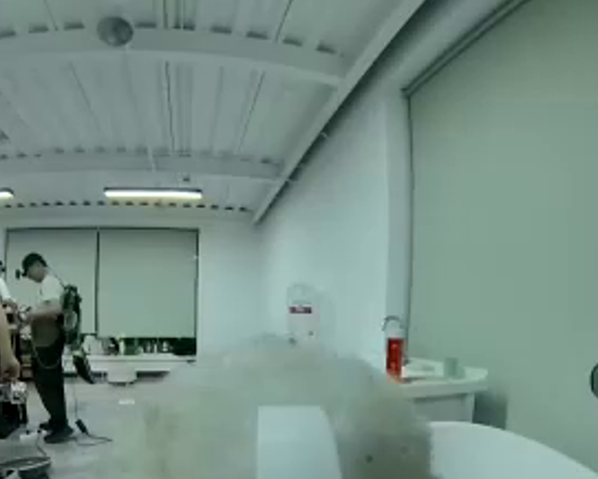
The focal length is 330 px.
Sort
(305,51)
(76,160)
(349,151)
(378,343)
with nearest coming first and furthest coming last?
(378,343), (305,51), (349,151), (76,160)

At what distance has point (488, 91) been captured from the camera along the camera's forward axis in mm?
1493

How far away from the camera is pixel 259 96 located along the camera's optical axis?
283.2 cm

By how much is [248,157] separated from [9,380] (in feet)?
10.67

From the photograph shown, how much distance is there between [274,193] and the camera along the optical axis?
4267 mm

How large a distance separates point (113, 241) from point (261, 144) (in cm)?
252.5

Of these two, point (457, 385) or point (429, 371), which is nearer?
point (457, 385)

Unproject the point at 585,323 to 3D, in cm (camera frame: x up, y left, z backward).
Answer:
(-20.9, -96.3, -89.9)

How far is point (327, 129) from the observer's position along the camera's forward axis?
307.2 centimetres

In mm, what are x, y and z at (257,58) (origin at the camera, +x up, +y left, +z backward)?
(1180, 257, -2165)

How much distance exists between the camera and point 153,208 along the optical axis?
15.329ft

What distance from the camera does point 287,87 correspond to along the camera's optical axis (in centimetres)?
271.4

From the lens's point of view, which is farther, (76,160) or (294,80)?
(76,160)

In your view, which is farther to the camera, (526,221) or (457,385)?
(526,221)

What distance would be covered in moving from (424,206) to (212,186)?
10.864 feet

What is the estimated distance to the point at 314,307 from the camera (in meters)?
2.76

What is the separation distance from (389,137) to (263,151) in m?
1.97

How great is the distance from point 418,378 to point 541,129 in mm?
1105

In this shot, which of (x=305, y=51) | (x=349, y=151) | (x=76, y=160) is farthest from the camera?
(x=76, y=160)

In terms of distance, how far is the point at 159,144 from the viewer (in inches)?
138.58

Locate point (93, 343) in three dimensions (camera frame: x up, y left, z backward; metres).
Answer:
(-1.308, 2.926, -4.081)

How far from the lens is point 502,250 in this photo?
131.5cm

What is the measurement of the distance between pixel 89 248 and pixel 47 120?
6.921ft
